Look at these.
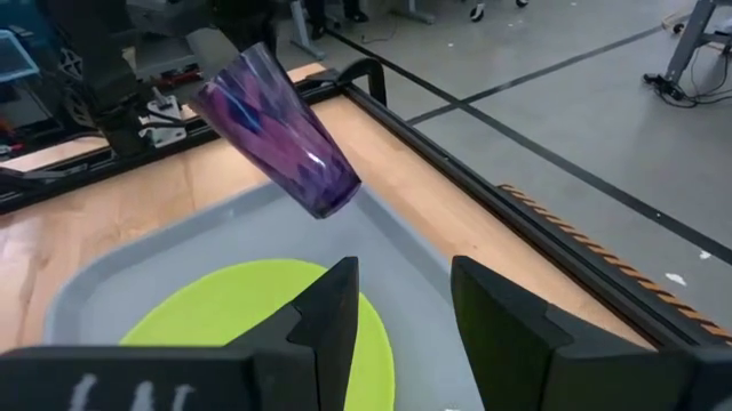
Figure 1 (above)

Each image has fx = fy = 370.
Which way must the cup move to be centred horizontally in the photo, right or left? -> right
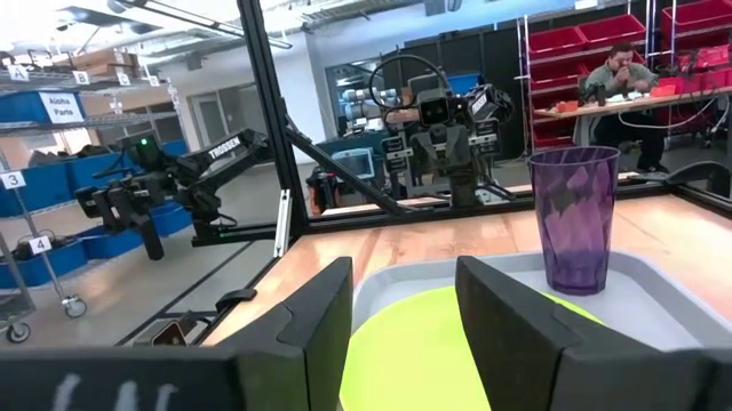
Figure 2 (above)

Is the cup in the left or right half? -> right
